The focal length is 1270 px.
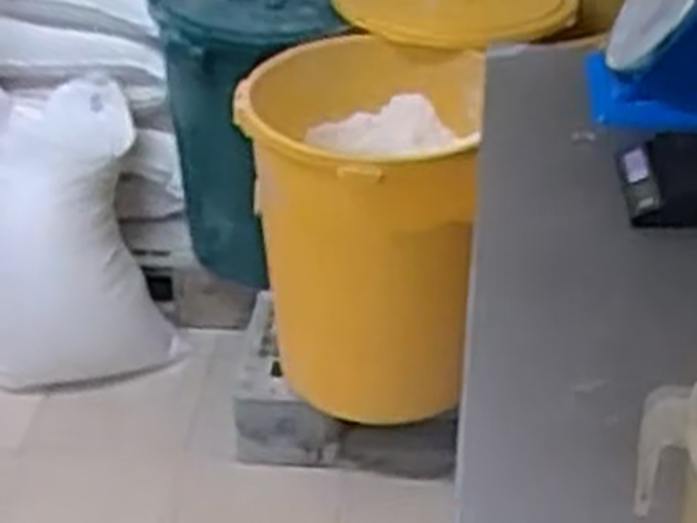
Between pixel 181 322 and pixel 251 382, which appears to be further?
pixel 181 322

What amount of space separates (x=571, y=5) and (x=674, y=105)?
0.771 m

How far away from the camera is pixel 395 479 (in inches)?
87.04

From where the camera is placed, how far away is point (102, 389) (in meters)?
2.499

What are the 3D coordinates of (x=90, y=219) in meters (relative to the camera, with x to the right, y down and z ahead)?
(-0.461, -0.074, 2.335)

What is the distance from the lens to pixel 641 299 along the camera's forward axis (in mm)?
1455

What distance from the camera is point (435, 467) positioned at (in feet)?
7.159

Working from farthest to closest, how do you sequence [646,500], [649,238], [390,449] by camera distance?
[390,449], [649,238], [646,500]

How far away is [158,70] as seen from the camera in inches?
96.79

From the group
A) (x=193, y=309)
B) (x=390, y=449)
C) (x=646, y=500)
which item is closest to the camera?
(x=646, y=500)

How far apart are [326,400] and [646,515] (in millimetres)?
1248

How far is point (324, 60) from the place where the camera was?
2.085 m

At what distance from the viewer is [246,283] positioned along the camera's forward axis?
2465 millimetres

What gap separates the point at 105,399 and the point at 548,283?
1266 mm

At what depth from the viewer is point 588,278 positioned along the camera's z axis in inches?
57.65

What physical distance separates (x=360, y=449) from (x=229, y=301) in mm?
468

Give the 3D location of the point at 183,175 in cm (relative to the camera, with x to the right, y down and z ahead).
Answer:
(-32.7, -17.2, 257.9)

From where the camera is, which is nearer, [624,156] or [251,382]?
[624,156]

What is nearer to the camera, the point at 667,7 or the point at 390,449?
the point at 667,7

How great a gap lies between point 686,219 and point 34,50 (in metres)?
1.658

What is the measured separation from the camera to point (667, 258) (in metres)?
1.426

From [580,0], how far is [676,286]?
104.2 cm

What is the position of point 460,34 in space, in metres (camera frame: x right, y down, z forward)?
(0.222, -0.450, 2.508)
